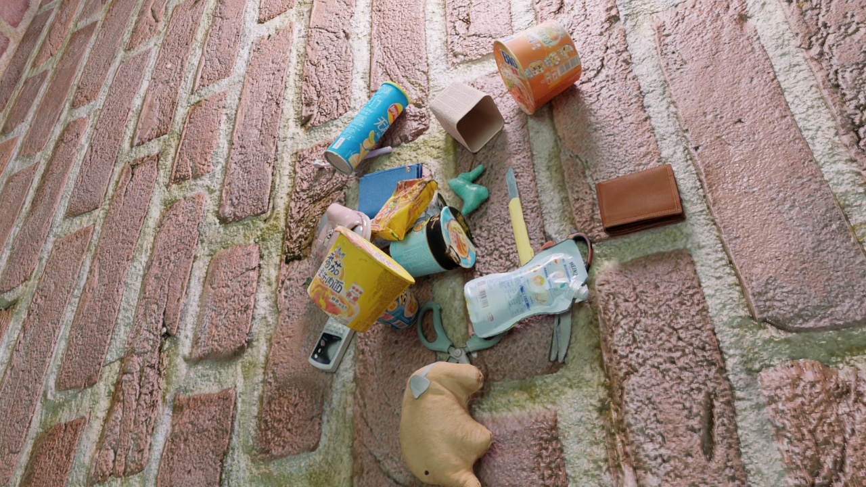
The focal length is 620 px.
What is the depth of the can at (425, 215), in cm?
113.9
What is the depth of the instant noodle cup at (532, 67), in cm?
113.6
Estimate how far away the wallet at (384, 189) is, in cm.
121.3
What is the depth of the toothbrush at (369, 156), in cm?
132.8
